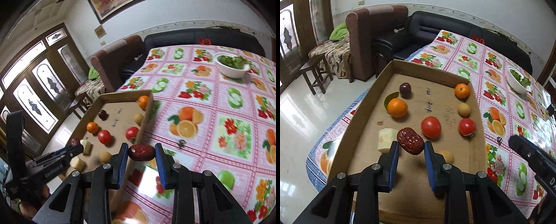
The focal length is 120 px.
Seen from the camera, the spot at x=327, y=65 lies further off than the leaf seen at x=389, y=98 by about 1022 mm.
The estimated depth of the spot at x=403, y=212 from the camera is 115 mm.
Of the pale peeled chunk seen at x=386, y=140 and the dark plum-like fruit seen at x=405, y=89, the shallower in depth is the pale peeled chunk.
